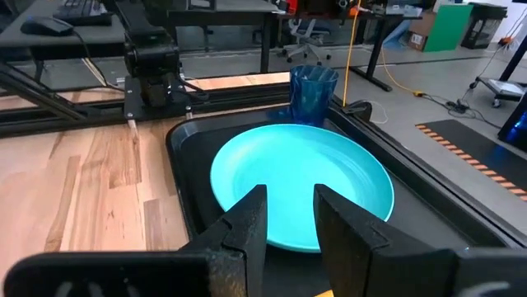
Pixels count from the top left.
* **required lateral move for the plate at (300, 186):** Right.
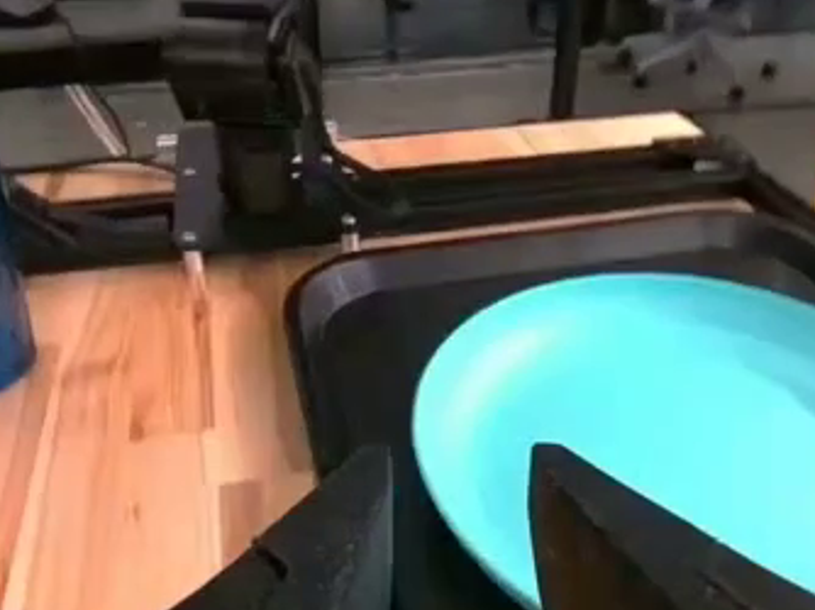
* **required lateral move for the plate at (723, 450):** Right.
